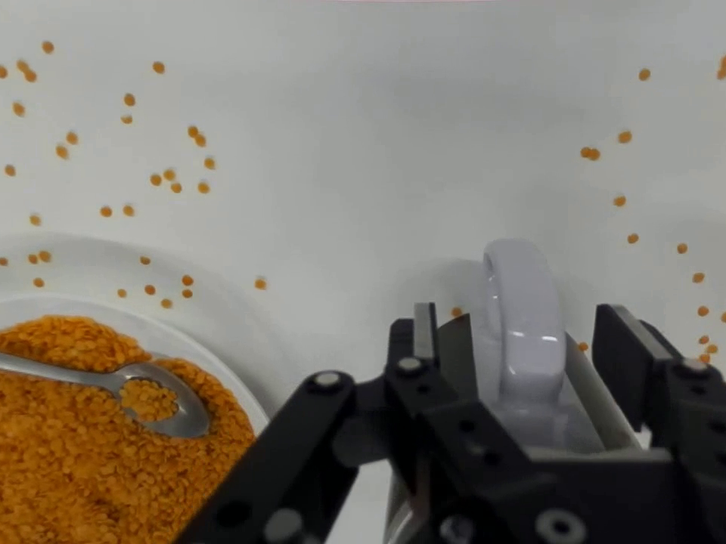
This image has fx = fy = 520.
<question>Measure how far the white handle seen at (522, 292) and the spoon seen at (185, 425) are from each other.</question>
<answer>It comes to 17.2 centimeters.</answer>
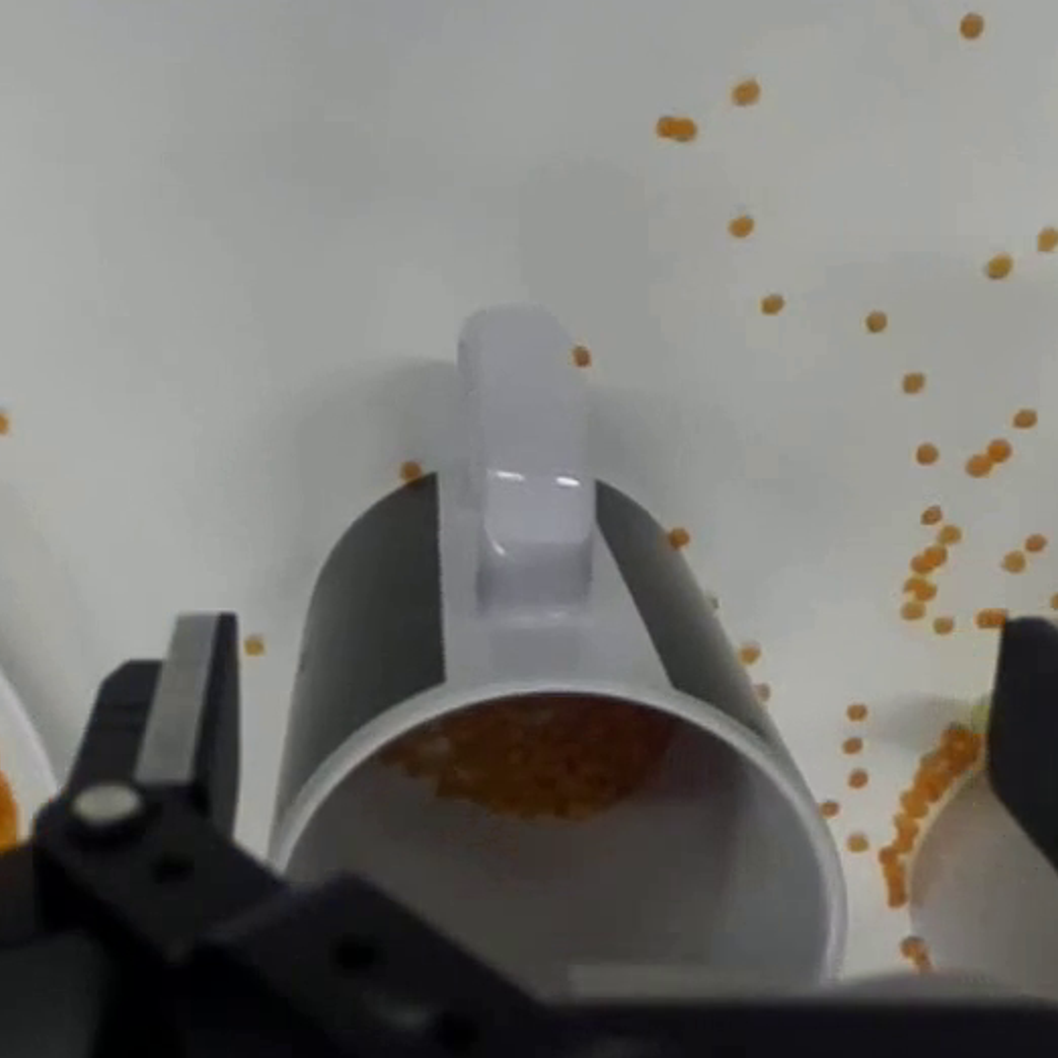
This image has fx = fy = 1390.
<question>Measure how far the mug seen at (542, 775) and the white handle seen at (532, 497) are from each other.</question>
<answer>It comes to 11.7 centimeters.</answer>
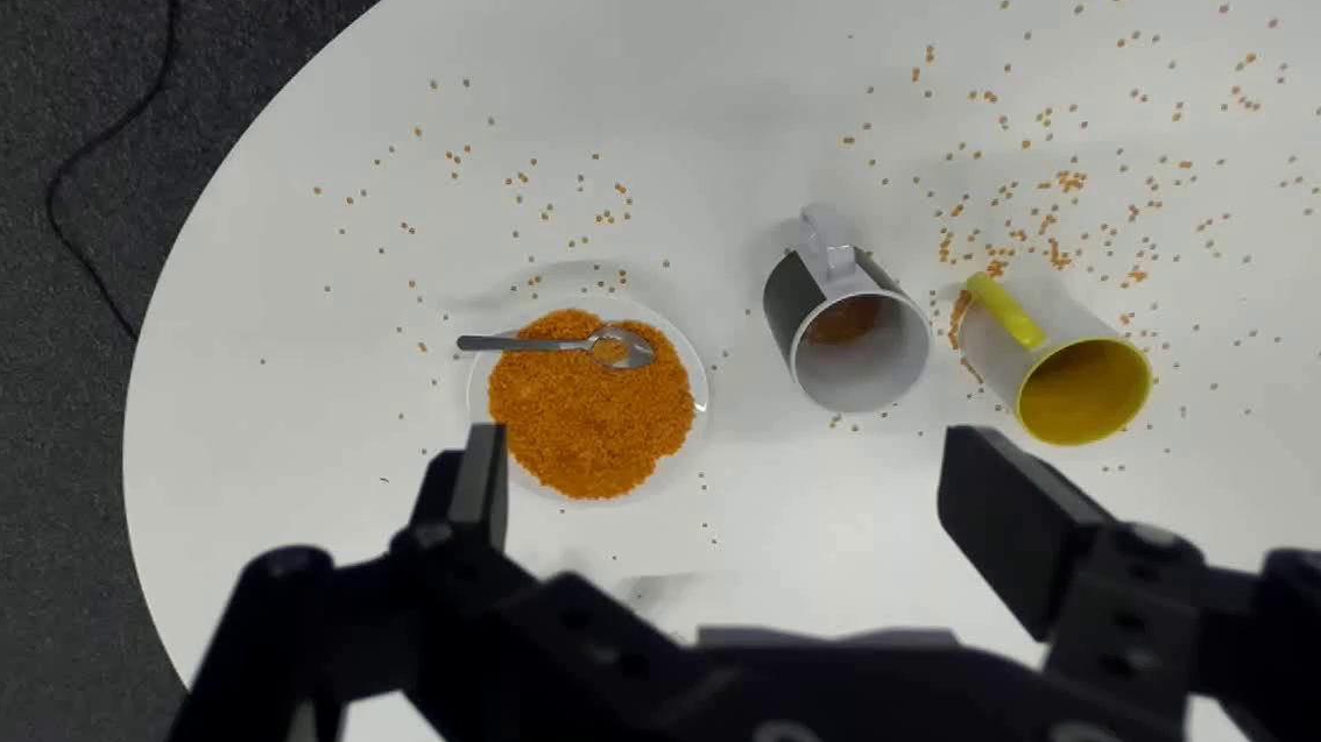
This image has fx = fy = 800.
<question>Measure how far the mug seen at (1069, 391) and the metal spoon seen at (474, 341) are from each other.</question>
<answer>It comes to 42.0 centimeters.</answer>
